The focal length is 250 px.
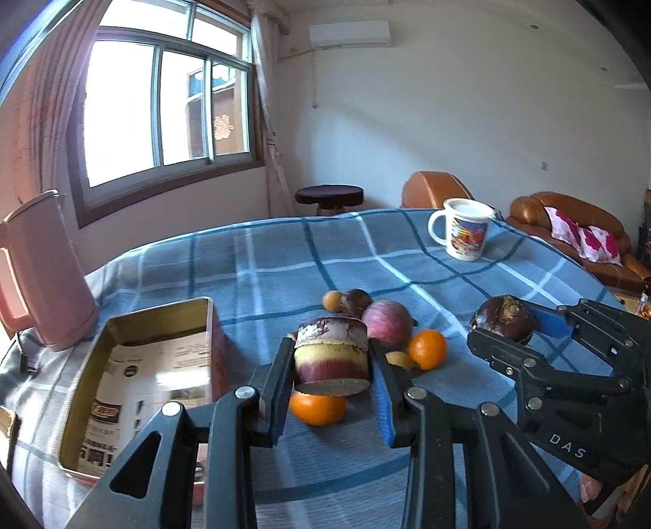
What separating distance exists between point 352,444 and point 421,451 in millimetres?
128

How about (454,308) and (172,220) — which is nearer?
(454,308)

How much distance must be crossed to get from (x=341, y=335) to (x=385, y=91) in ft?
8.821

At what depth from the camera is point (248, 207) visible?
2.094 m

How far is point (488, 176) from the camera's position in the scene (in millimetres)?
2095

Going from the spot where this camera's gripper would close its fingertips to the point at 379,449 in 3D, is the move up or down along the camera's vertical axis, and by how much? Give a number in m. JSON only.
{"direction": "down", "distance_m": 0.089}

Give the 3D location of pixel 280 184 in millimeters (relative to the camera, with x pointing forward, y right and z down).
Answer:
(2357, -478, -963)

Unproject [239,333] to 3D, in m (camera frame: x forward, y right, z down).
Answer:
(0.272, -0.102, 0.061)

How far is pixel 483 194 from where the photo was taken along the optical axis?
219.9cm

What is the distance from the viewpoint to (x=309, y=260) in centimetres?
40.9

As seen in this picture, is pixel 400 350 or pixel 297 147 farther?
pixel 297 147

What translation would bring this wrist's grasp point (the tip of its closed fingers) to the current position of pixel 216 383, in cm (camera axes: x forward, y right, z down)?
(3.4, -8.4, 4.3)

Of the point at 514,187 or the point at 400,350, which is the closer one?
the point at 400,350

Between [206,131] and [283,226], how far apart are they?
166.8 cm

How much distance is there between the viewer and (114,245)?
2.831 feet

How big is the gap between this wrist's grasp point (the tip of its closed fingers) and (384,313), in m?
0.109

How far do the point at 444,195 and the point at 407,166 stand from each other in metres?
1.261

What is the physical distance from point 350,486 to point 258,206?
7.881 ft

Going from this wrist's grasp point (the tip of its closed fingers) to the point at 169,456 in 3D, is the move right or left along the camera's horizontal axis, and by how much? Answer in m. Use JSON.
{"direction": "left", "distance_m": 0.042}

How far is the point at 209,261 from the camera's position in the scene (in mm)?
382

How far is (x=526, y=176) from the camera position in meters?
1.947

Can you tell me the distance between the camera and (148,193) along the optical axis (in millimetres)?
1030

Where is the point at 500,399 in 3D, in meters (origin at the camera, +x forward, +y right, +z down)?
(0.167, 0.155, 0.107)

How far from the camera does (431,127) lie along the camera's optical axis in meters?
2.004

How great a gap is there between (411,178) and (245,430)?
1900mm

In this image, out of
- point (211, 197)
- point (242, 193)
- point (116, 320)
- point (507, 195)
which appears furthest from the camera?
point (507, 195)

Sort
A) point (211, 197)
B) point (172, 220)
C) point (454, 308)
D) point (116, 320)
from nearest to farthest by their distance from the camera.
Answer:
1. point (116, 320)
2. point (454, 308)
3. point (172, 220)
4. point (211, 197)
